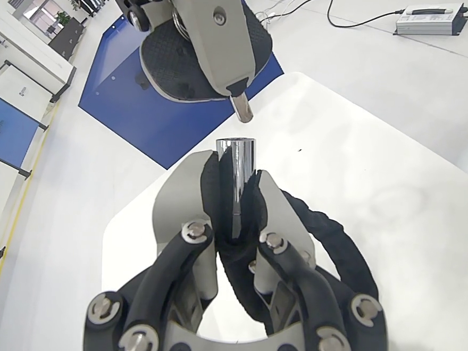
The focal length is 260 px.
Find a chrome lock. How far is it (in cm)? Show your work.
Location: (235, 168)
Endpoints: (235, 137), (237, 236)
Apparent size = √((237 - 235)² + (236 - 137)²) = 99 px
True size ≈ 4.7 cm
Distance from the camera = focal length × true size / apparent size = 260 × 4.7 / 99 = 12.3 cm
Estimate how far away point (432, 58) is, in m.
1.071
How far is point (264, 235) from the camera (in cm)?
9.1
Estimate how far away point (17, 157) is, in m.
3.707
